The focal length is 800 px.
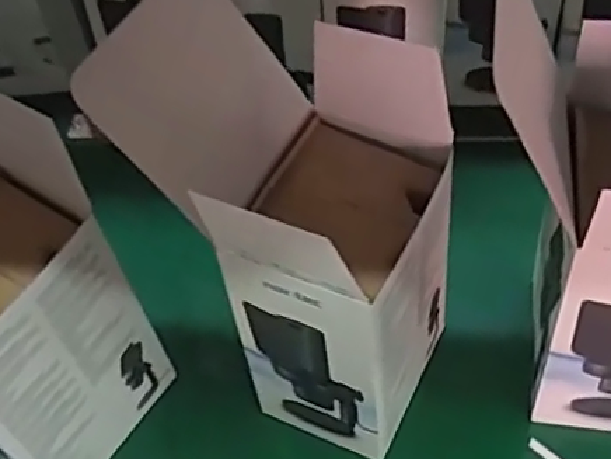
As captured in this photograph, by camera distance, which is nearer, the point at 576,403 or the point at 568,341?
the point at 568,341

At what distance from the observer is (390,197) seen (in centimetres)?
55.6

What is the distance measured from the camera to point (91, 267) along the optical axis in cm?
56.4

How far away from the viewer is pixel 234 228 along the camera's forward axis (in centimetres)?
48.9

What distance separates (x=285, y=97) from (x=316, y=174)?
6.3cm

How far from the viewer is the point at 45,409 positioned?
576 mm

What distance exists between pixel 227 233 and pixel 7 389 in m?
0.188

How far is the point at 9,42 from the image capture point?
930mm

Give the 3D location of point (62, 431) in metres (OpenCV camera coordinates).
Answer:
(-0.188, 0.156, 0.610)

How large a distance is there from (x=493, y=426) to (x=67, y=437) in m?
0.388

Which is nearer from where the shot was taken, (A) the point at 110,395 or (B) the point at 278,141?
(B) the point at 278,141

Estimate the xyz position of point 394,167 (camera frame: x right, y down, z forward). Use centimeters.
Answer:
(6.4, -4.4, 57.0)

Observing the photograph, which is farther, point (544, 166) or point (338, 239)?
point (338, 239)

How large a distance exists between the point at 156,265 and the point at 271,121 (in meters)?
0.409

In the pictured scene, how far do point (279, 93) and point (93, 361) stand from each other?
0.247 metres

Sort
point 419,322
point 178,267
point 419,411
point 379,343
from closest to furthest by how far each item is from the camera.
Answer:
point 379,343 < point 419,322 < point 419,411 < point 178,267

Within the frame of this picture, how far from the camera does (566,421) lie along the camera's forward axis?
2.101 ft

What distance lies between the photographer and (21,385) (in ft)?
1.779

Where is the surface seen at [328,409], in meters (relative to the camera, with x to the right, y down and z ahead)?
(0.018, 0.140, 0.619)

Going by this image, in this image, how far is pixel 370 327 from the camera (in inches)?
19.77

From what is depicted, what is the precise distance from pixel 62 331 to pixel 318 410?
0.682 ft

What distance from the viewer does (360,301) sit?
0.480 meters

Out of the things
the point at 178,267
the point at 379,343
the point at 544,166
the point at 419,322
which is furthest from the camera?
the point at 178,267
